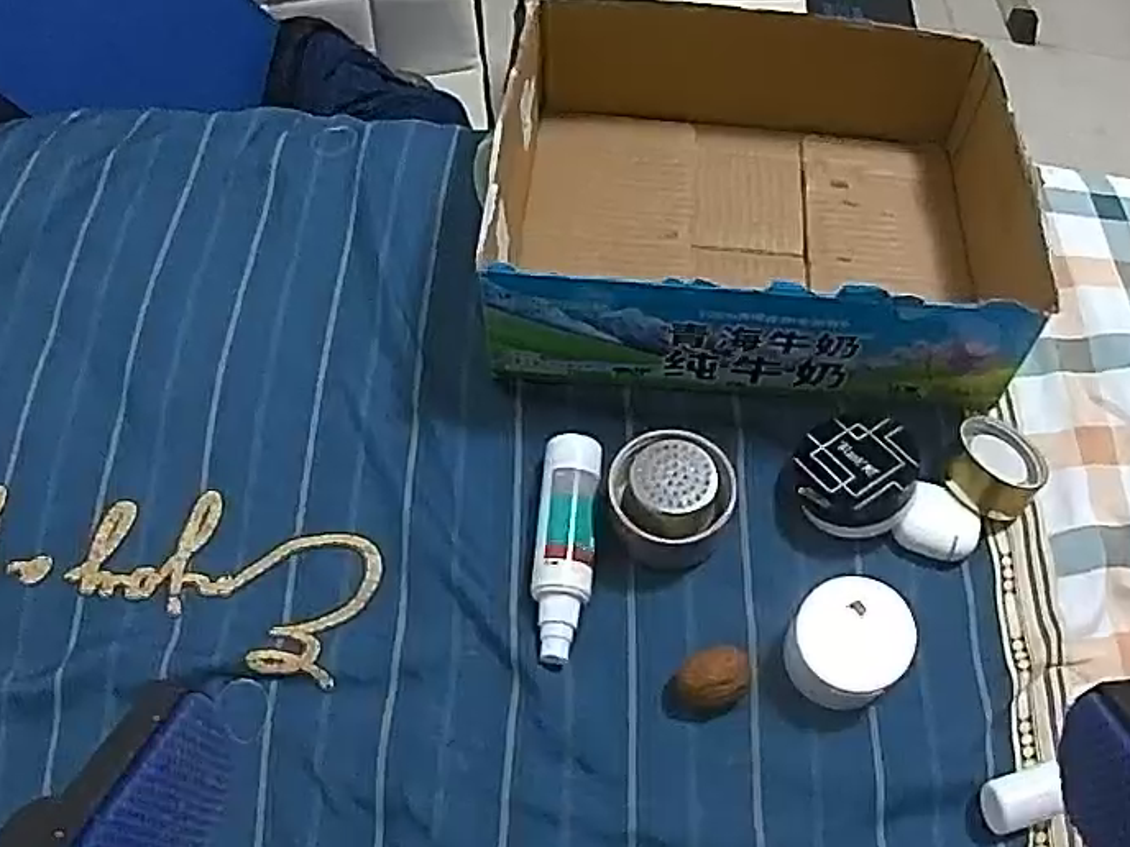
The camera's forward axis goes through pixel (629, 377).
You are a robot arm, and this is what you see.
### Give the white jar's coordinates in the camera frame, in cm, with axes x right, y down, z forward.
(11.1, 13.6, 51.9)

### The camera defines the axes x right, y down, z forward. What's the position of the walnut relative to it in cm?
(3.5, 15.4, 51.3)

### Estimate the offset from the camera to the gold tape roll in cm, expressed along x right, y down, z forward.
(21.5, 4.6, 59.2)

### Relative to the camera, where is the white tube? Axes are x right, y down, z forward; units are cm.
(-4.5, 8.5, 54.8)

